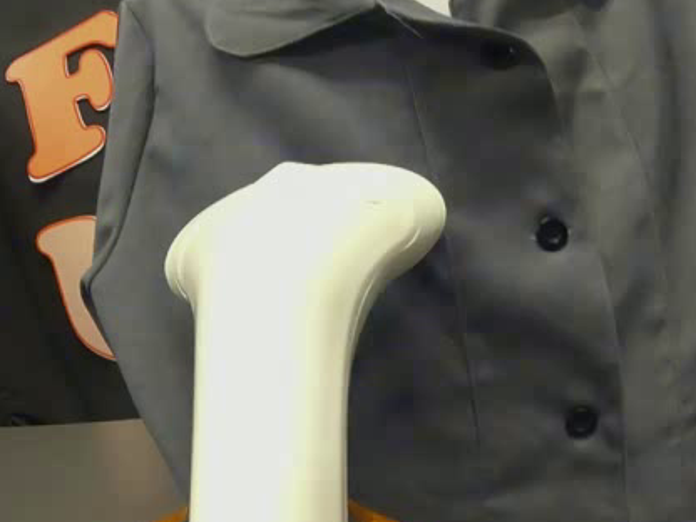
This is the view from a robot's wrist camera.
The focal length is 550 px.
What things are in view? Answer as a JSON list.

["white steamer-like tool", "dark grey buttoned shirt", "black backdrop with orange letters", "grey surface"]

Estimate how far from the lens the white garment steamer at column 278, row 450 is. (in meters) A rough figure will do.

0.10 m.

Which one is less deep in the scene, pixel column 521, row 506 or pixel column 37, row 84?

Pixel column 521, row 506.

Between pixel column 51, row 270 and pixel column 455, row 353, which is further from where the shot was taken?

Pixel column 51, row 270.

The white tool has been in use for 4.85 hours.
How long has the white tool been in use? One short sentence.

The white tool has been in use for 4.85 hours.

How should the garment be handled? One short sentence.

Hold the fabric gently and avoid pulling on its buttons.

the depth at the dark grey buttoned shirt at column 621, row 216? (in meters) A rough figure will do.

0.23 m.

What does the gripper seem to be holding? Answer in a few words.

A white, steamer-like tool

